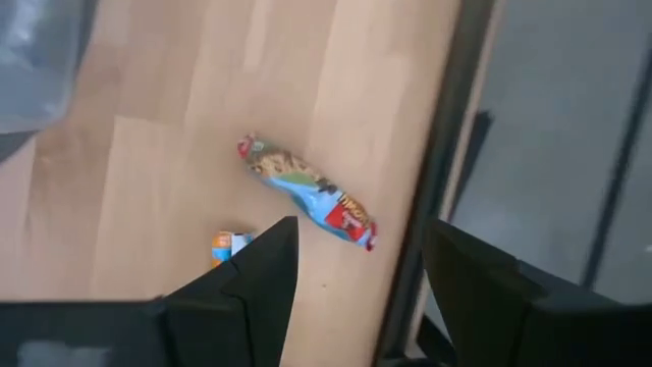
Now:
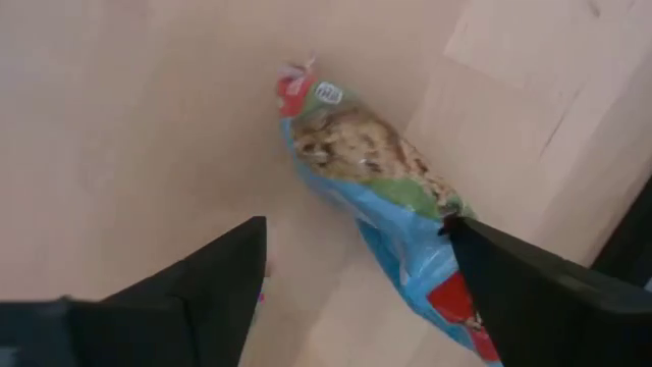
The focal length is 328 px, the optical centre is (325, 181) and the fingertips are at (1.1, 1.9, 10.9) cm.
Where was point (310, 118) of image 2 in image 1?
[252, 158]
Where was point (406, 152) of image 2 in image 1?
[295, 162]
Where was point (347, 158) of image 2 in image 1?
[269, 169]
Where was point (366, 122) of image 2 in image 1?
[274, 154]
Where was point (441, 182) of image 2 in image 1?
[313, 172]
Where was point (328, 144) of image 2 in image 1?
[260, 166]
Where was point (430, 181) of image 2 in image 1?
[308, 172]
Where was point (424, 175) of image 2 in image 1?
[304, 170]
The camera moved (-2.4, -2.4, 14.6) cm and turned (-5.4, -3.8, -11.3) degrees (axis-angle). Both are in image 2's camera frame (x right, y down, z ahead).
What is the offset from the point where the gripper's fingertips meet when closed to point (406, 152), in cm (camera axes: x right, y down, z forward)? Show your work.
Match in image 1: (295, 162)
Lens distortion: small
With the camera's turn undone = (295, 162) rotated by (5.4, 3.8, 11.3) degrees = (324, 128)
Parallax in x = 324 - 406 = -82 px
Pixels from centre = 324 - 325 = -1 px
Depth = (focal length · move right - pixels from centre · move ahead) / parallax = (328 · (-2.4) - (-1) · 14.6) / (-82) = (-787.2 - (-14.6)) / (-82) = -772.6 / (-82) = 9.4 cm
Right of the camera = (x - centre x) · depth / focal length = (406 - 325) · 9.4 / 328 = 2.3 cm
Down from the camera = (y - centre y) · depth / focal length = (152 - 181) · 9.4 / 328 = -0.8 cm
Offset = (right, down, depth) - fingertips = (2.3, -0.8, 9.4) - (1.1, 1.9, 10.9) = (1.2, -2.7, -1.5) cm
Would the fingertips close on that exact spot? no
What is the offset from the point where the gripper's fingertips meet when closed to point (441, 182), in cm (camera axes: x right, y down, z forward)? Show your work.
Match in image 1: (313, 172)
Lens distortion: small
With the camera's turn undone = (313, 172) rotated by (5.4, 3.8, 11.3) degrees = (340, 141)
Parallax in x = 340 - 441 = -101 px
Pixels from centre = 340 - 325 = 15 px
Depth = (focal length · move right - pixels from centre · move ahead) / parallax = (328 · (-2.4) - 15 · 14.6) / (-101) = (-787.2 - 219) / (-101) = -1006.2 / (-101) = 10.0 cm
Right of the camera = (x - centre x) · depth / focal length = (441 - 325) · 10.0 / 328 = 3.5 cm
Down from the camera = (y - centre y) · depth / focal length = (182 - 181) · 10.0 / 328 = 0.0 cm
Offset = (right, down, depth) - fingertips = (3.5, 0.0, 10.0) - (1.1, 1.9, 10.9) = (2.4, -1.9, -0.9) cm
Would the fingertips close on that exact spot? no
